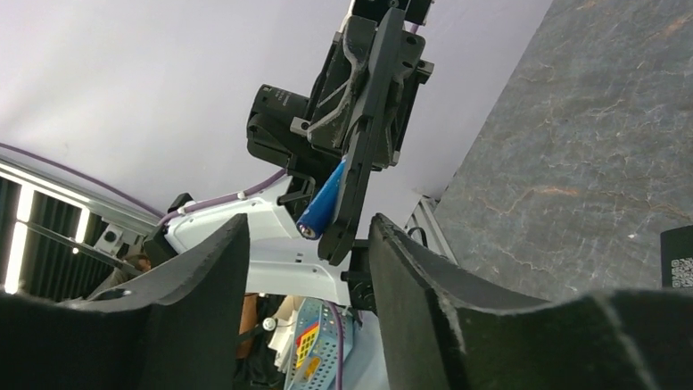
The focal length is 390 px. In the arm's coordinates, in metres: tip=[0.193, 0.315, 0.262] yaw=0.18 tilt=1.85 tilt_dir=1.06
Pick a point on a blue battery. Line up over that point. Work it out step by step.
Blue battery: pixel (313, 222)
Going straight down, the gripper lands at: (309, 220)
Offset right in the picture ≈ 0.000 m
Offset up in the picture ≈ -0.004 m
Picture right, in the arm's axes = (cos(yaw), sin(yaw)) = (cos(0.18), sin(0.18)) = (0.984, 0.179)
Picture up, in the arm's axes = (-sin(yaw), cos(yaw)) = (-0.179, 0.984)
Move = offset right × picture right + offset up × picture up = 0.000 × (0.984, 0.179) + (-0.004) × (-0.179, 0.984) = (0.001, -0.004) m
Goal = tip + move = (0.193, 0.315) + (0.001, -0.004) = (0.194, 0.311) m
Distance to move = √(0.001² + (-0.004)²) = 0.004 m
Lined up before moving (within 0.02 m)? 0.004 < 0.02, so yes
